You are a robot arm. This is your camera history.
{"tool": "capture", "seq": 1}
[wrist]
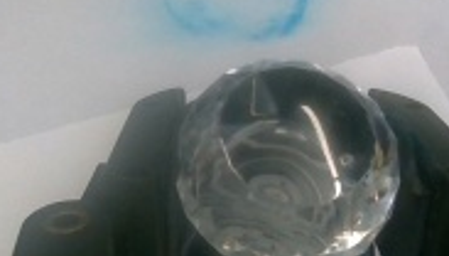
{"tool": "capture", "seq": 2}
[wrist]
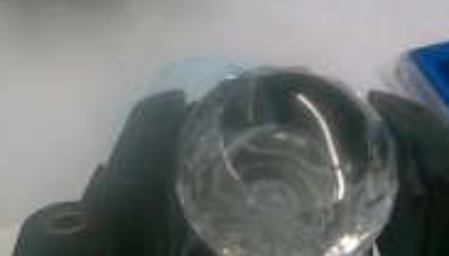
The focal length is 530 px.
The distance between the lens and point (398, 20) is two hundred fifty-six millimetres.
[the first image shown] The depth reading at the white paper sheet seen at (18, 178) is one hundred forty-six millimetres.
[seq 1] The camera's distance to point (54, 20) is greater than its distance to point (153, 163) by ninety millimetres.
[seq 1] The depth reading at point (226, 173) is eighty-five millimetres.
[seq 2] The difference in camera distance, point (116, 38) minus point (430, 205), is one hundred sixty-six millimetres.
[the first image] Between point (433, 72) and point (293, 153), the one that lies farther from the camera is point (433, 72).
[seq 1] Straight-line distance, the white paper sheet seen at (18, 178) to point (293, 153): ninety-one millimetres.
